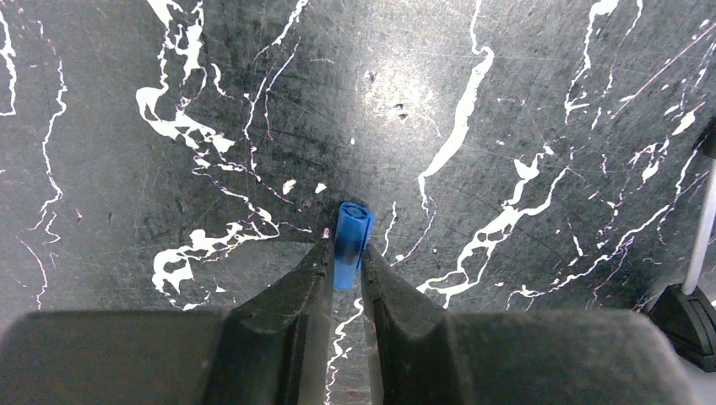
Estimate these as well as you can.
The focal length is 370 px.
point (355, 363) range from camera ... 21.8 centimeters
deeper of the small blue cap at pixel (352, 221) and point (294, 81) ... the small blue cap at pixel (352, 221)
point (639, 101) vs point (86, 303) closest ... point (639, 101)
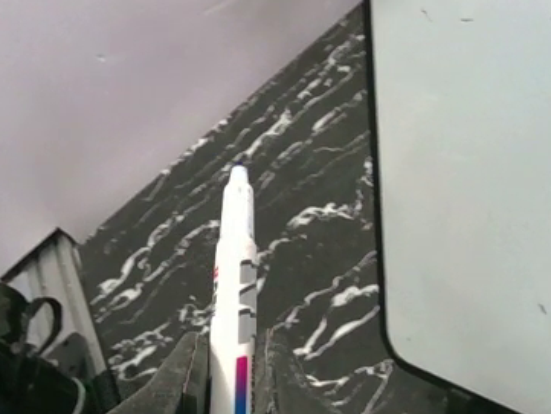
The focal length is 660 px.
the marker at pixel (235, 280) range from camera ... 14.9 centimeters
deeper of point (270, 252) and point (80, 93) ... point (80, 93)
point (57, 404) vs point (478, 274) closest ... point (478, 274)
